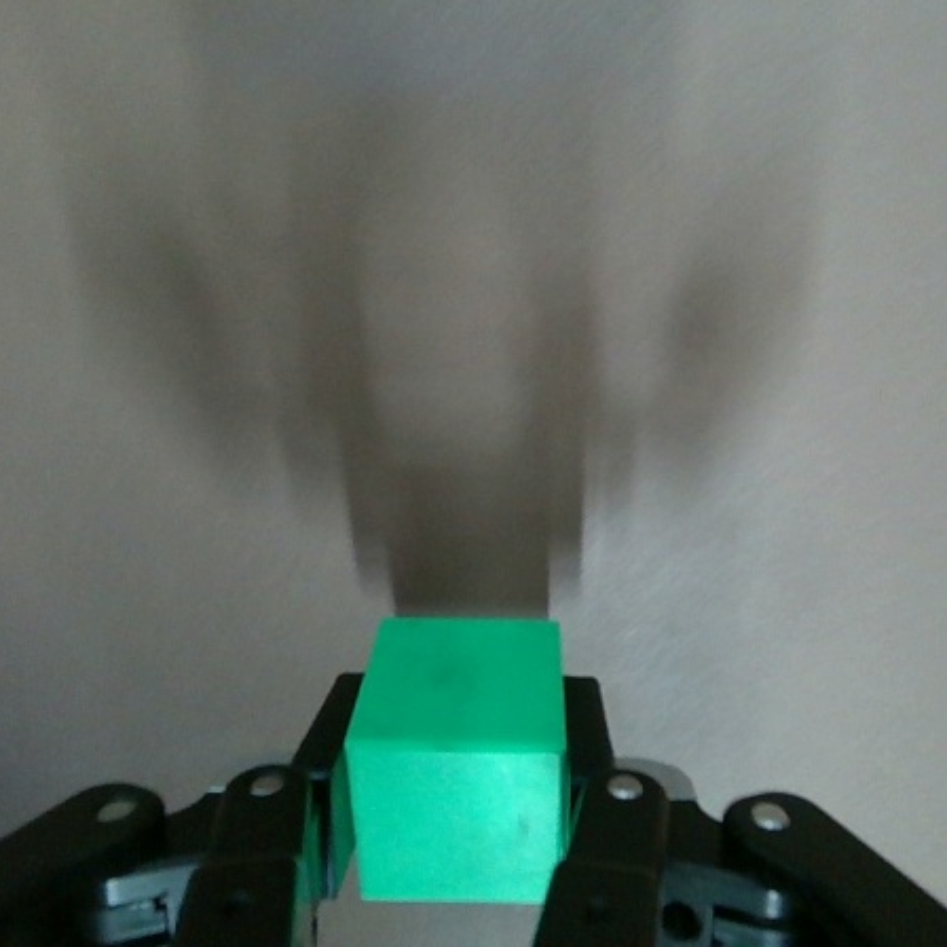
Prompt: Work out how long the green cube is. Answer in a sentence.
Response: The physical length of the green cube comes to roughly 0.046 metres.

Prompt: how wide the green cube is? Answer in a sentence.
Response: The estimated width of the green cube is 0.033 metres.

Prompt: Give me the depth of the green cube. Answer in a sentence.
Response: The range from the camera to the green cube is 0.123 metres.

